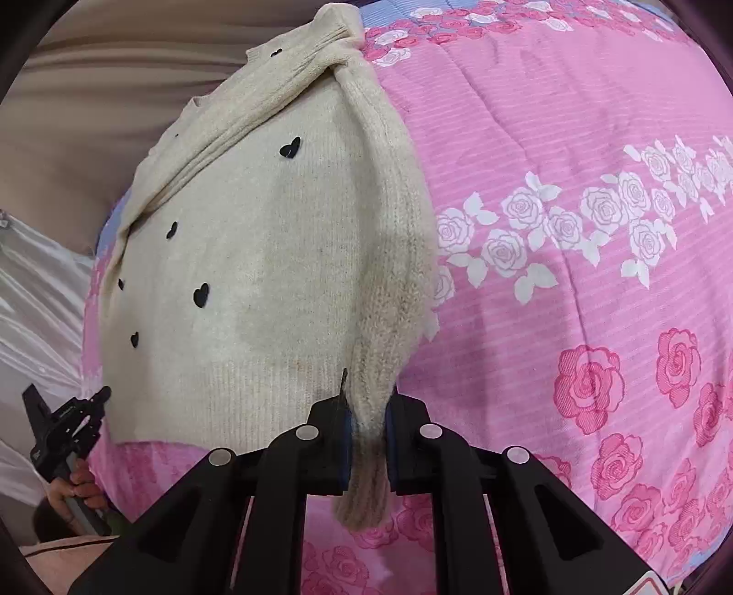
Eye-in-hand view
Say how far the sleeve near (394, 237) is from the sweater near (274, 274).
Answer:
Approx. 8.6 cm
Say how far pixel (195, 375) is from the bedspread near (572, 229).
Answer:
Approx. 24.9 cm
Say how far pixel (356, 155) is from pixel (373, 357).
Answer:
Approx. 12.2 cm
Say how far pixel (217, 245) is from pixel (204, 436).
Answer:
Approx. 14.3 cm
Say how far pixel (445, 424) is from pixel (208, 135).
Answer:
Approx. 35.1 cm
